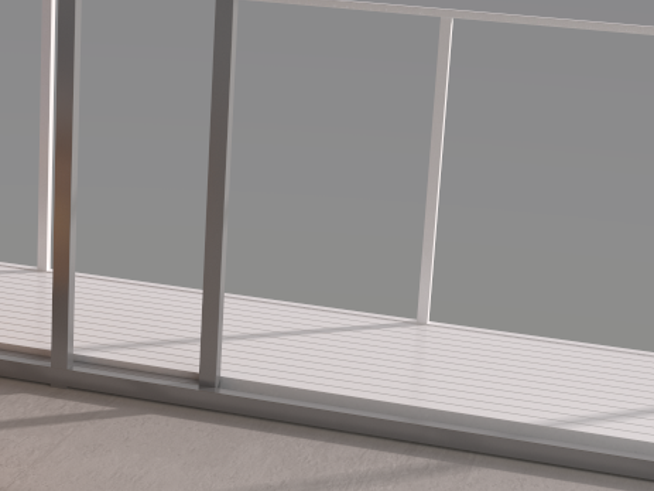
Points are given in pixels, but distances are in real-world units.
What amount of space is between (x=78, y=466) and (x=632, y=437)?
1.39m

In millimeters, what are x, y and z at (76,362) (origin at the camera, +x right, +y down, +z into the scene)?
(-703, 328, 3591)

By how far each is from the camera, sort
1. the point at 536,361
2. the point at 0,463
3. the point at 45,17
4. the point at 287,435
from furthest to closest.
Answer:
1. the point at 45,17
2. the point at 536,361
3. the point at 287,435
4. the point at 0,463

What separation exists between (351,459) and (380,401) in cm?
24

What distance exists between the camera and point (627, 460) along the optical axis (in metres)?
3.16

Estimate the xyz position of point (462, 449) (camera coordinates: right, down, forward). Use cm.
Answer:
(35, 53, 328)

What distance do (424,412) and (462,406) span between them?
0.11 metres

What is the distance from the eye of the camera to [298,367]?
11.8 feet

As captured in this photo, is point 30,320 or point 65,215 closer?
point 65,215

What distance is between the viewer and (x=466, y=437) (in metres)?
3.26

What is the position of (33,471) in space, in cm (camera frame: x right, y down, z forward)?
(-69, 53, 304)

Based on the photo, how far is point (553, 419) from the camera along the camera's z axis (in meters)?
3.33

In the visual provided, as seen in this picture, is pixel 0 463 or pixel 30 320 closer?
pixel 0 463

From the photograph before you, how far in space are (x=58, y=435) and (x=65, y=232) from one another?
549 millimetres

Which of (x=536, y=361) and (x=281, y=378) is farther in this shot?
(x=536, y=361)

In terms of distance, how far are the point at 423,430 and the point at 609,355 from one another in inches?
33.3

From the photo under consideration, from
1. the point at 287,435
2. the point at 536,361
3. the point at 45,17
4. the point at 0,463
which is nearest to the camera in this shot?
the point at 0,463

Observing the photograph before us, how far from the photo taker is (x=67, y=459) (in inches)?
123

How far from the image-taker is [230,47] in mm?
3231

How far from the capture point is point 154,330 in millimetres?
3844

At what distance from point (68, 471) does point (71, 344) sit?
1.85 feet

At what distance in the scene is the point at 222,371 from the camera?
139 inches

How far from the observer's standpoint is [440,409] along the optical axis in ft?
11.0
